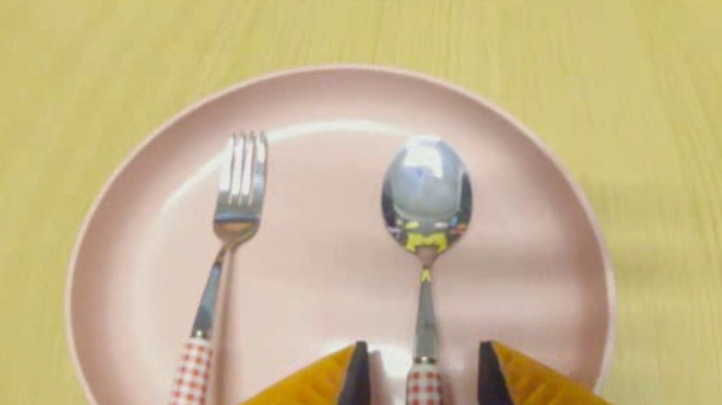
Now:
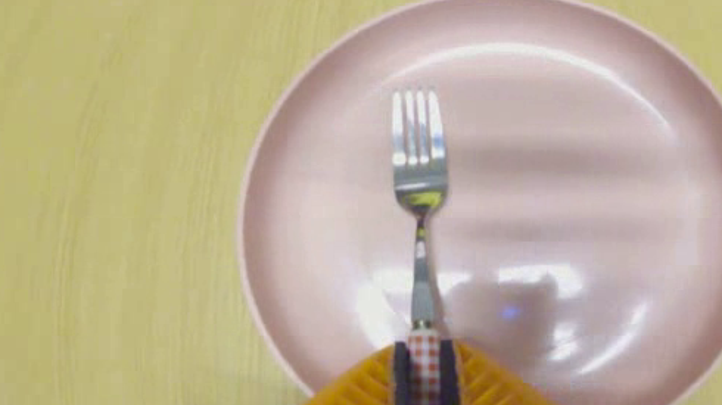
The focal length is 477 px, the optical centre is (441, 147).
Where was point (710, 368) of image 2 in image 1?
out of view
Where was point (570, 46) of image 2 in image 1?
[427, 124]
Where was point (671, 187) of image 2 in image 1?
[512, 280]
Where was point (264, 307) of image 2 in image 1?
[87, 341]
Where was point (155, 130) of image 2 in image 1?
[49, 169]
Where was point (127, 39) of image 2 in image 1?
[50, 80]
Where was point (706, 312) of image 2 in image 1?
out of view
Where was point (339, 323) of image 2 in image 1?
[153, 371]
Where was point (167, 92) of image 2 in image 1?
[66, 135]
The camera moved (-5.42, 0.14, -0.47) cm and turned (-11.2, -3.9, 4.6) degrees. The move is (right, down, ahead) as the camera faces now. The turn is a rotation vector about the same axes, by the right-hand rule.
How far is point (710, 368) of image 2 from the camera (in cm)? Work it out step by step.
Same point in image 1: out of view, so can't triangulate
Estimated depth: about 13.5 cm
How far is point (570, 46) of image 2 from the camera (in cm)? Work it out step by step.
Same point in image 1: (427, 124)
Lens distortion: too large to triangulate
Estimated depth: about 20.9 cm
